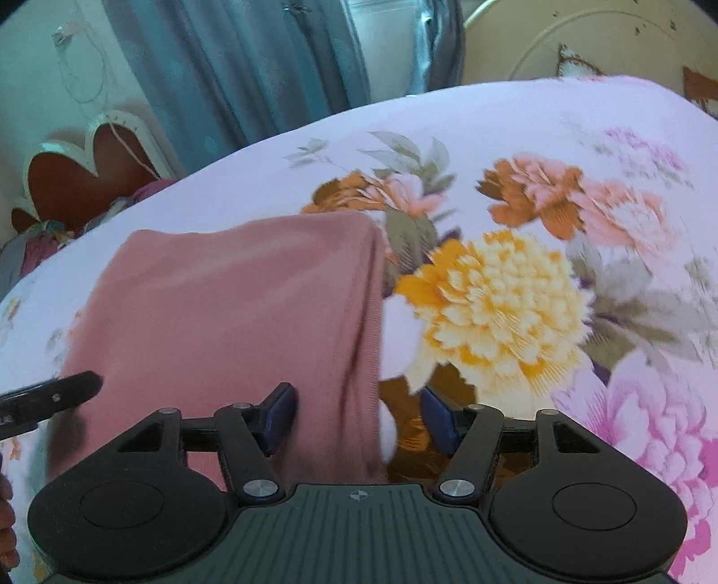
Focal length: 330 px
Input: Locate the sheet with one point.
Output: <537, 269>
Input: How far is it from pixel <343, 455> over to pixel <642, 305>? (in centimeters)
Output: about 18.5cm
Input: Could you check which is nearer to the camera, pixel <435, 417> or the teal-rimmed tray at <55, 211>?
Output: I don't see the teal-rimmed tray anywhere in the frame.
